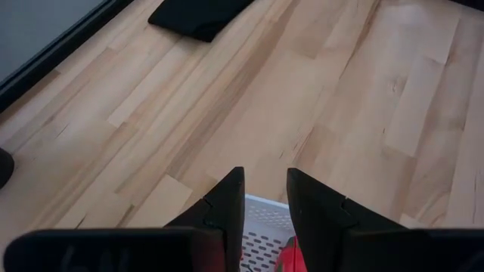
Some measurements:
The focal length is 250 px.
Gripper-to-black cloth at (195,18) alignment offset, please. Roughly is fine.
90 millimeters to the left, 104 millimeters up
How much approach distance remains between the fingertips and the black cloth at (195,18)? Roughly is fine.
approx. 344 millimeters
